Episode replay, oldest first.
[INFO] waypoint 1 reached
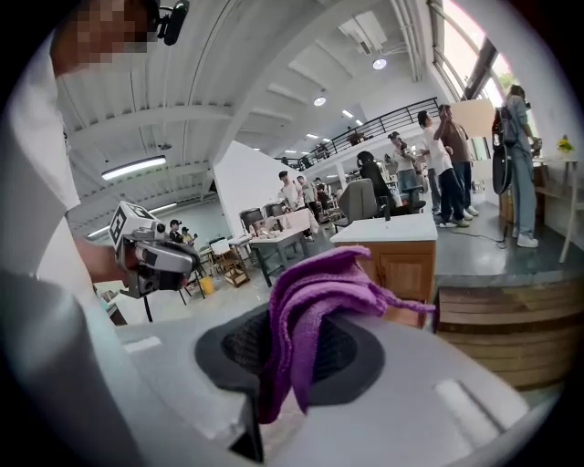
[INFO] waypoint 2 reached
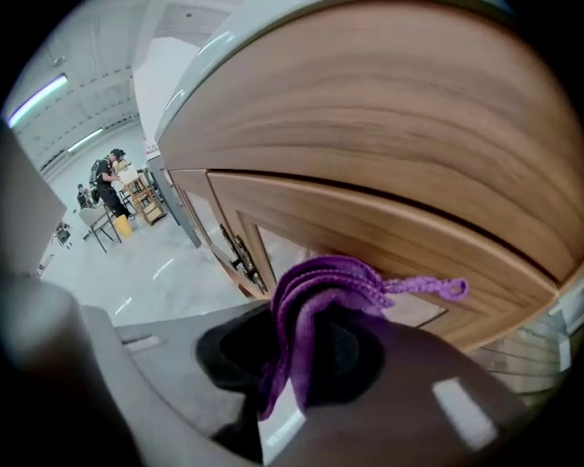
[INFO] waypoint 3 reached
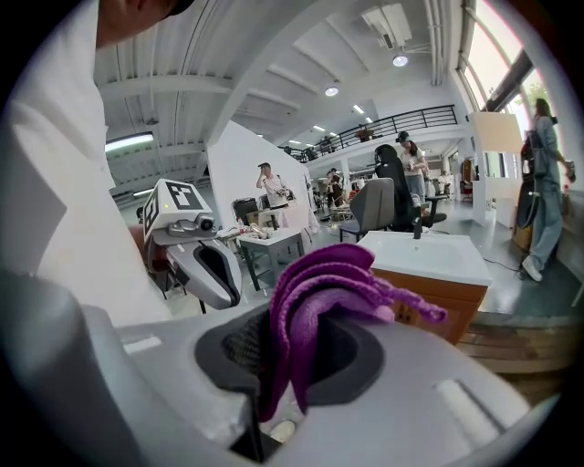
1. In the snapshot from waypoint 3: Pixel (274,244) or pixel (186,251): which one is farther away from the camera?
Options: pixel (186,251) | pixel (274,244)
pixel (274,244)
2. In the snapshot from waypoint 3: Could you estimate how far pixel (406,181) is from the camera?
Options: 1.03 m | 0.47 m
1.03 m
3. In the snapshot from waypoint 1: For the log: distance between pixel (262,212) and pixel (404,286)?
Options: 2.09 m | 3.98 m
3.98 m
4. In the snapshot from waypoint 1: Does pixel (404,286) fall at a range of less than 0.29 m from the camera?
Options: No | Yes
No
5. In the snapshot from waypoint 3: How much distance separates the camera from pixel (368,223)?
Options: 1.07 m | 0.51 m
1.07 m
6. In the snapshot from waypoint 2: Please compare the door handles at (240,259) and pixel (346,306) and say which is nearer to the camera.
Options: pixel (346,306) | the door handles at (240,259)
pixel (346,306)
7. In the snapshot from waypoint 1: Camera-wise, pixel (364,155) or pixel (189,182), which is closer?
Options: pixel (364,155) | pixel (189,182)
pixel (364,155)
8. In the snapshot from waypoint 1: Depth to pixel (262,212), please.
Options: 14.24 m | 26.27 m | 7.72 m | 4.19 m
4.19 m
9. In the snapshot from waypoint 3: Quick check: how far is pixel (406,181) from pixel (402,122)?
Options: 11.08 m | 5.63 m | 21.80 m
5.63 m
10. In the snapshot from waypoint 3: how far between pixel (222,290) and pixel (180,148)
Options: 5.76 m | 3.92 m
3.92 m
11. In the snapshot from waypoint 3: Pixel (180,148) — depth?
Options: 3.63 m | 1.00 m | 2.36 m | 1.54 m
2.36 m
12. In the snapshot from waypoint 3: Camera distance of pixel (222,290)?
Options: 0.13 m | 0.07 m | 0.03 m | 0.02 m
0.13 m
